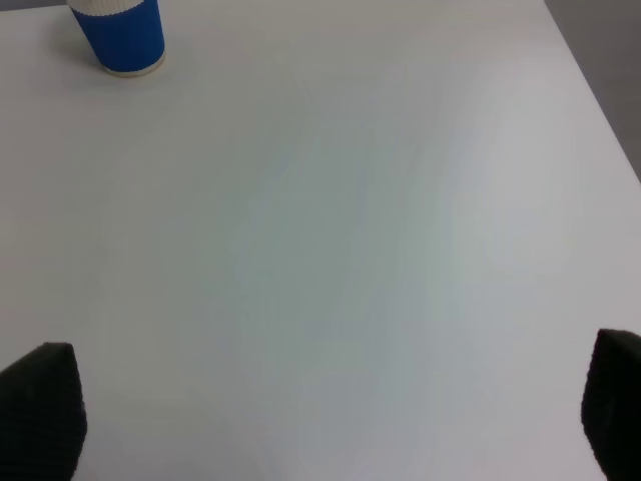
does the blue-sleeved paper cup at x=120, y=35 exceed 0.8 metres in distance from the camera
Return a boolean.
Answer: false
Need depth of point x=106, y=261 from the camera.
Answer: 39.4 centimetres
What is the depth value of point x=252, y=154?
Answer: 45.0 centimetres
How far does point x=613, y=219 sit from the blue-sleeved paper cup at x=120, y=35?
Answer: 38.2 centimetres
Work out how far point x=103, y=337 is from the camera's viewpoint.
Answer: 35.9 centimetres
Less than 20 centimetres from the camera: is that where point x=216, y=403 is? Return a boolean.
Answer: false
